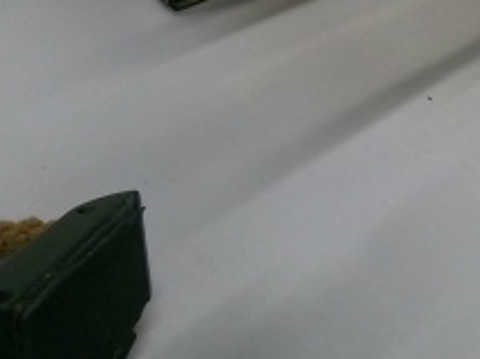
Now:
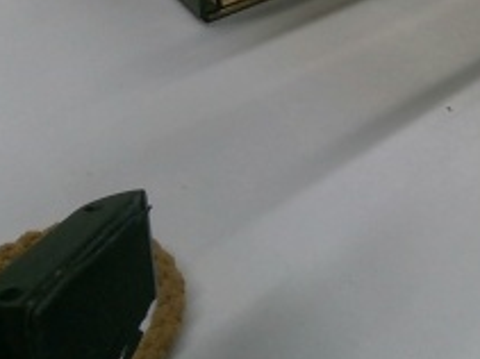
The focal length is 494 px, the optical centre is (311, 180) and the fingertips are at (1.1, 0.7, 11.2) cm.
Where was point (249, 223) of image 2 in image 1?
[216, 219]
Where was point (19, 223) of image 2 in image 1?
out of view
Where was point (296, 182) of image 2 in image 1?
[268, 176]
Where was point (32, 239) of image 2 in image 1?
out of view
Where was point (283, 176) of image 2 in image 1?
[253, 169]
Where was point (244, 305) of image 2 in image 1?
[211, 306]
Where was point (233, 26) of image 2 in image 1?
[203, 14]
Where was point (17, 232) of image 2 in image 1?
out of view
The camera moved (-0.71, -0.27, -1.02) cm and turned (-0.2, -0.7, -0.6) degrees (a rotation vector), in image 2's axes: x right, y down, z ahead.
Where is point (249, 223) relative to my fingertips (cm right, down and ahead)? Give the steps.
In image 1: (216, 219)
Lens distortion: small
Without the rotation = (216, 219) rotated by (0.2, 0.7, 0.6) degrees = (222, 216)
Parallax in x = 222 - 249 = -27 px
Pixels from centre = 222 - 311 = -89 px
Depth = (focal length · move right - pixels from centre · move ahead) / parallax = (494 · (-0.71) - (-89) · (-1.02)) / (-27) = (-350.74 - 90.78) / (-27) = -441.52 / (-27) = 16.4 cm
Right of the camera = (x - centre x) · depth / focal length = (249 - 311) · 16.4 / 494 = -2.1 cm
Down from the camera = (y - centre y) · depth / focal length = (223 - 180) · 16.4 / 494 = 1.4 cm
Offset = (right, down, depth) - fingertips = (-2.1, 1.4, 16.4) - (1.1, 0.7, 11.2) = (-3.2, 0.7, 5.2) cm
Between the fingers? no
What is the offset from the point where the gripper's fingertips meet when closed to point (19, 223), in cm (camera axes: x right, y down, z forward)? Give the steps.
In image 1: out of view, so can't triangulate
Depth by eye ≈ 14.7 cm
Right of the camera = (x - centre x) · depth / focal length = (19 - 311) · 14.7 / 494 = -8.7 cm
Down from the camera = (y - centre y) · depth / focal length = (223 - 180) · 14.7 / 494 = 1.3 cm
Offset = (right, down, depth) - fingertips = (-8.7, 1.3, 14.7) - (1.1, 0.7, 11.2) = (-9.8, 0.6, 3.5) cm
Between the fingers? no
